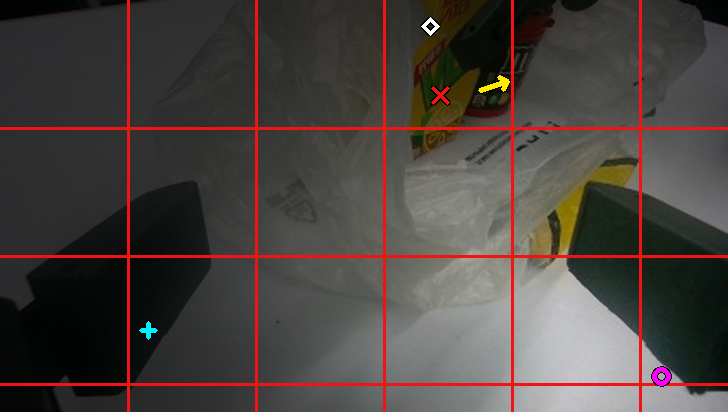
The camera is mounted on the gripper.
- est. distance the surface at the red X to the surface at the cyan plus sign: 18.9 cm
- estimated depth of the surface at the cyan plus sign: 6.7 cm
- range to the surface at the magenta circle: 15.5 cm
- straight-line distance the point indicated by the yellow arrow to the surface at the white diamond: 11.4 cm
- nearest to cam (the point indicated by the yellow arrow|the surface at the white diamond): the surface at the white diamond
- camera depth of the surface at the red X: 21.3 cm
